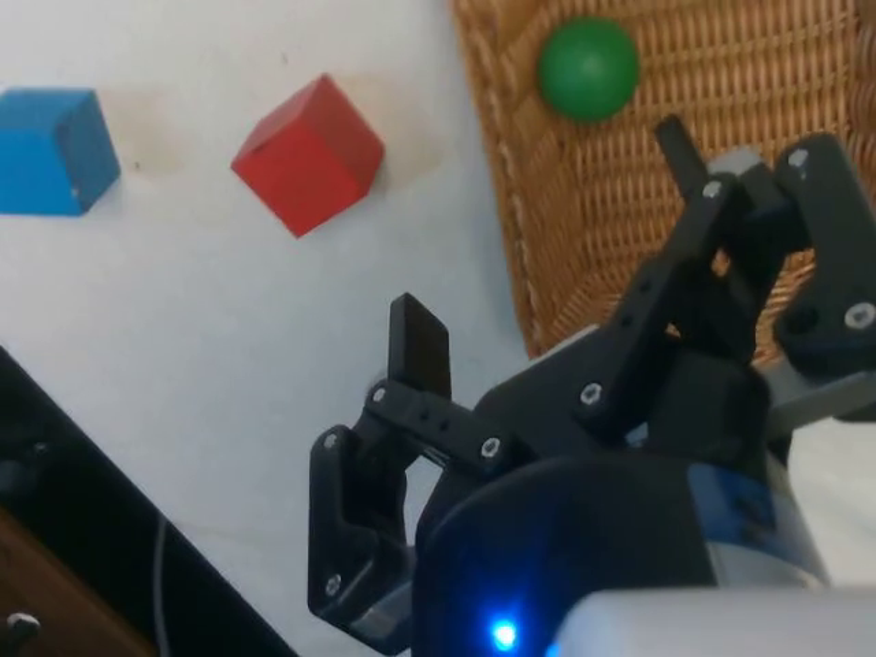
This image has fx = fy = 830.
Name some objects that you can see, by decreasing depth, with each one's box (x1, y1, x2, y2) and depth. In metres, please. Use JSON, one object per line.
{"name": "brown wicker basket", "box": [452, 0, 876, 361], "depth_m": 0.434}
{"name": "blue cube", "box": [0, 89, 120, 215], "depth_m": 0.413}
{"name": "red cube", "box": [233, 75, 385, 237], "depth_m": 0.393}
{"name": "green ball", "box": [538, 18, 639, 122], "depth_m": 0.350}

